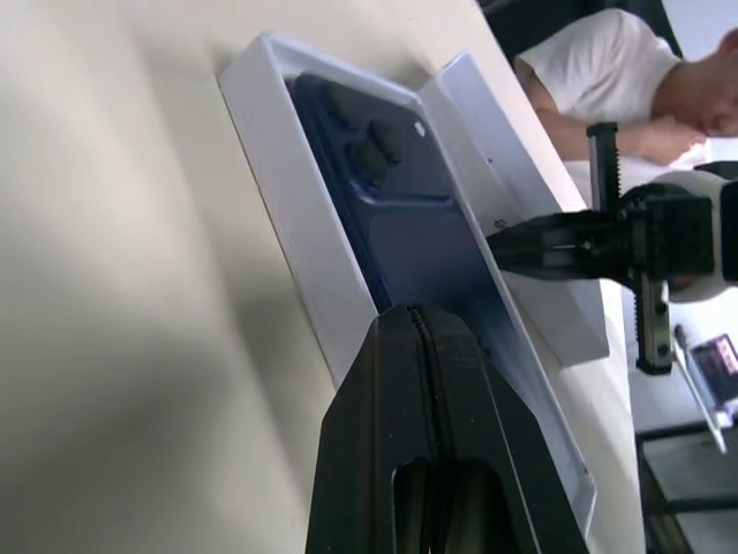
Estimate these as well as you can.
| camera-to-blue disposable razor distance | Not in view. |
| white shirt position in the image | column 600, row 81 |
